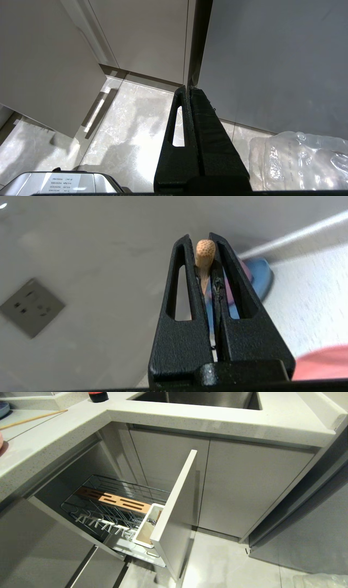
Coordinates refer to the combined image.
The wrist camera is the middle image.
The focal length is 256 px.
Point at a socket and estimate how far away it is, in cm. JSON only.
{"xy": [30, 307], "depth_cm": 50.2}
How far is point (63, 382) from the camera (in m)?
0.499
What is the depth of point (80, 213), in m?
0.573
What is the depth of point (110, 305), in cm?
56.5
